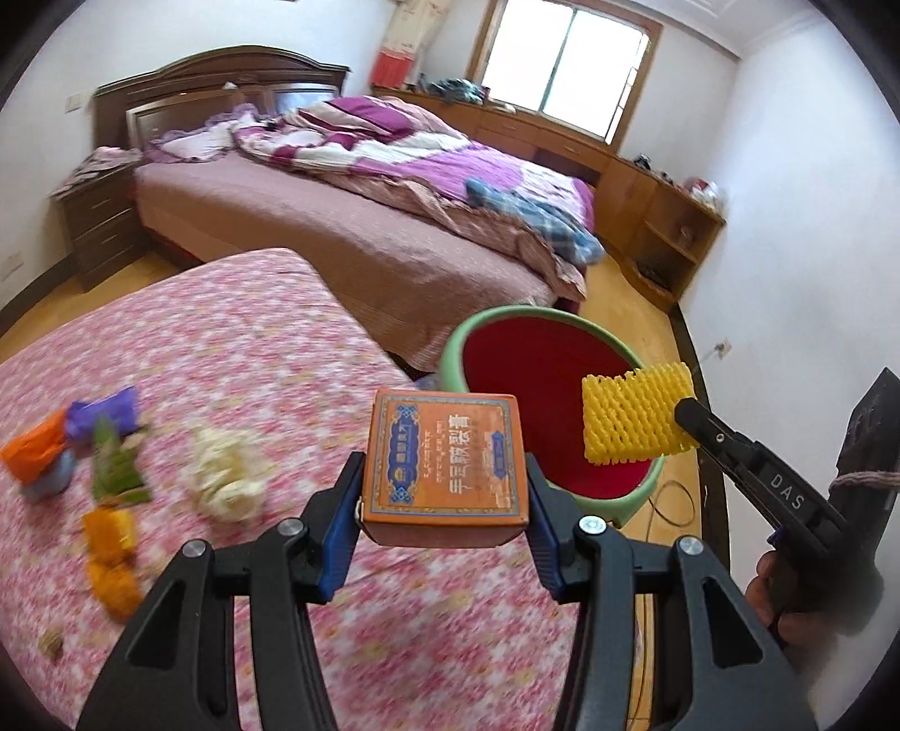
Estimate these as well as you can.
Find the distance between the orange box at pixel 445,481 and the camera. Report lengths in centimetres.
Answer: Its depth is about 10 cm.
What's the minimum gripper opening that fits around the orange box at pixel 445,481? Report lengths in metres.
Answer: Something like 0.05 m.
